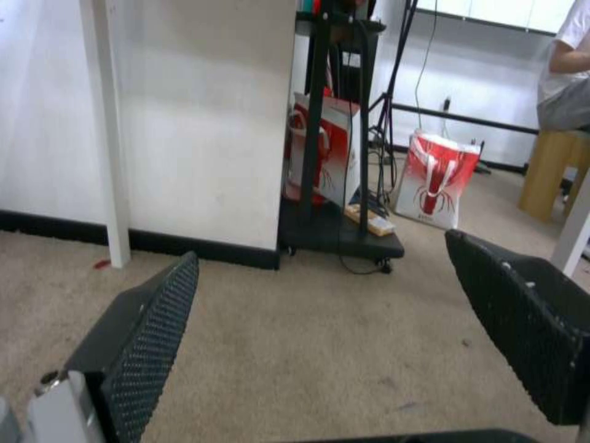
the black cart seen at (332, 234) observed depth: 998 millimeters.
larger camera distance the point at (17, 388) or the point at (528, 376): The point at (17, 388).
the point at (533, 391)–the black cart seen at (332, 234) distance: 922 millimeters.
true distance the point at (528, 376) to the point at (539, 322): 13 millimeters.
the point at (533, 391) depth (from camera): 77 millimeters.
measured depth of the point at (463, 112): 2817 millimeters.
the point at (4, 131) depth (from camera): 792 millimeters.
